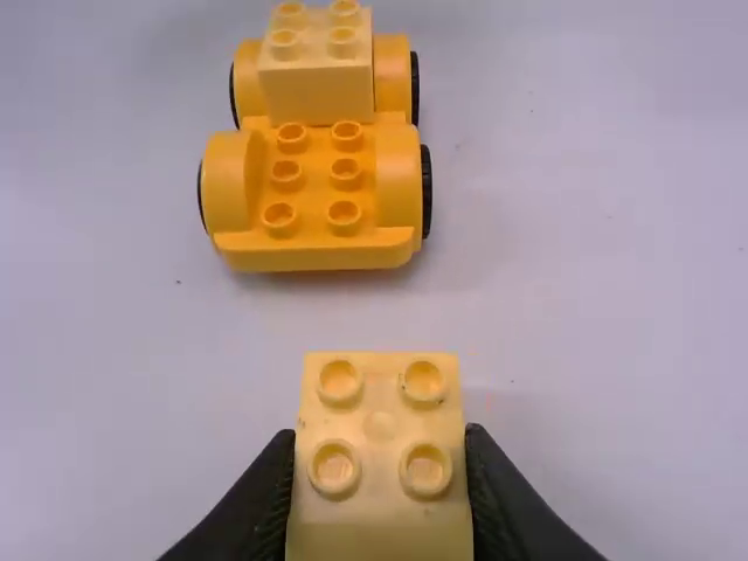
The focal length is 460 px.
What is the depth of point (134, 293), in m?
0.132
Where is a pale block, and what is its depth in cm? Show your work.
Location: (380, 526)
Edge pixels: (295, 455), (465, 455)
Size in pixels = 465 - 295 = 170 px
Physical size ≈ 3.1 cm
Depth = focal length · physical size / size in pixels = 460 · 3.1 / 170 = 8.4 cm
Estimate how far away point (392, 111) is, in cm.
14.5
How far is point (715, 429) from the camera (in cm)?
10.5
